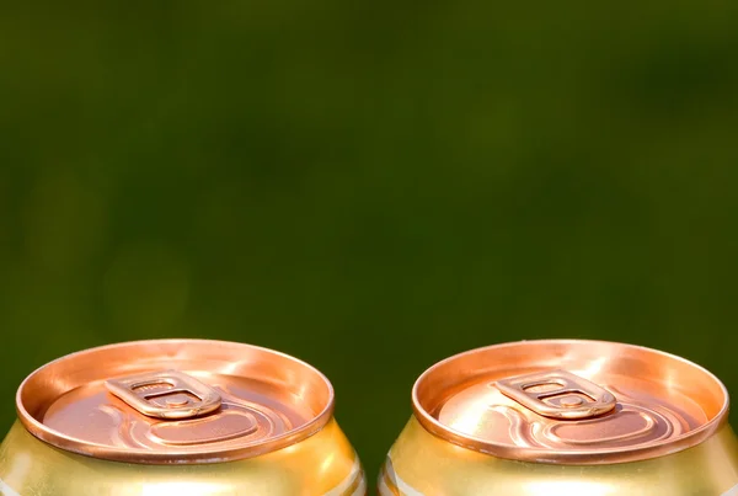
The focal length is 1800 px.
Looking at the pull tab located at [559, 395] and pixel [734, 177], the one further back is pixel [734, 177].
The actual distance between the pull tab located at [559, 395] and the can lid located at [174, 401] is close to 6.7 centimeters.
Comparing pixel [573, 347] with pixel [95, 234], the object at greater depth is pixel [95, 234].
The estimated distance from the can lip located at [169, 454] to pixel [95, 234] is 13.0 centimeters.
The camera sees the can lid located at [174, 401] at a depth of 31.2 centimeters.
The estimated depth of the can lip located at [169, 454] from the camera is 28.5 centimeters.
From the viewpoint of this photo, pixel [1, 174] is 40.1 centimeters away.
